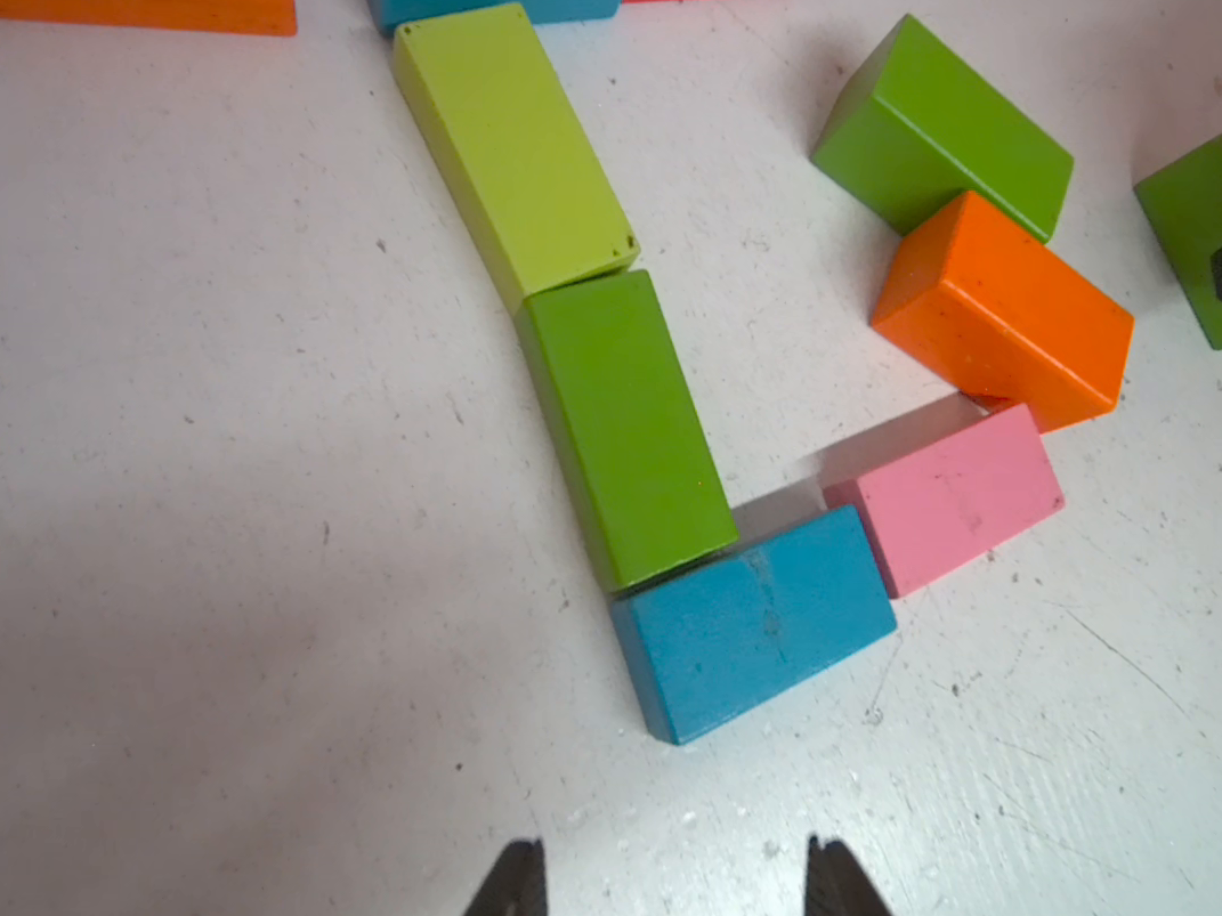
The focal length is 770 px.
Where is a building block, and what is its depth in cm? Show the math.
Location: (624, 419)
Opposite edges: (574, 283), (673, 569)
Apparent size = sqrt((673 - 574)**2 + (569 - 283)**2) = 303 px
Real size ~ 6.0 cm
Distance from the camera = focal length * real size / apparent size = 770 * 6.0 / 303 = 15.2 cm
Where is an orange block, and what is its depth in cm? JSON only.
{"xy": [1006, 302], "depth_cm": 18.8}
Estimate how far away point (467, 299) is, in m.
0.168
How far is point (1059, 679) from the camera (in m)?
0.207
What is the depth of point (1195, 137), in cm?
27.9
